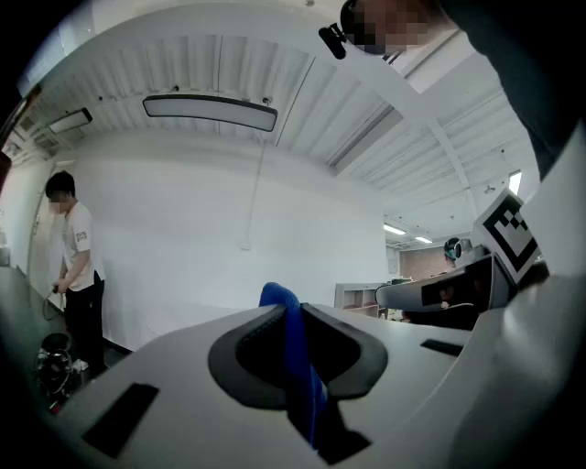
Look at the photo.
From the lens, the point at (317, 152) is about 1590 millimeters away.
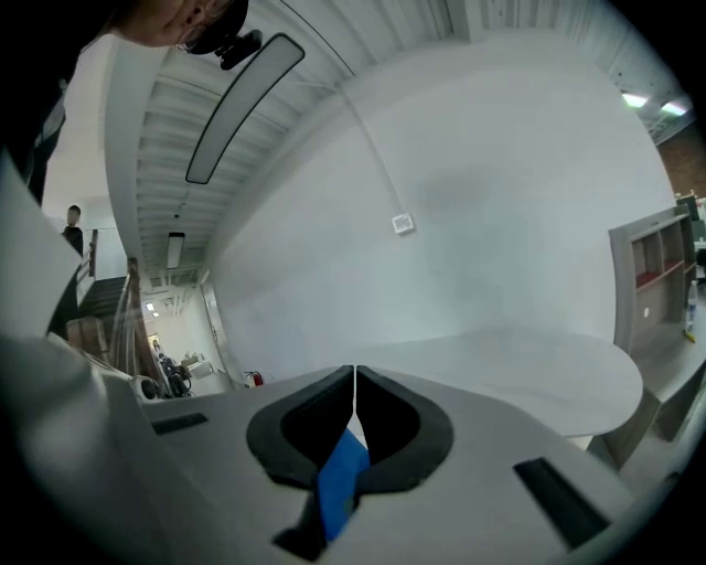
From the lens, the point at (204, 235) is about 2172 millimeters away.
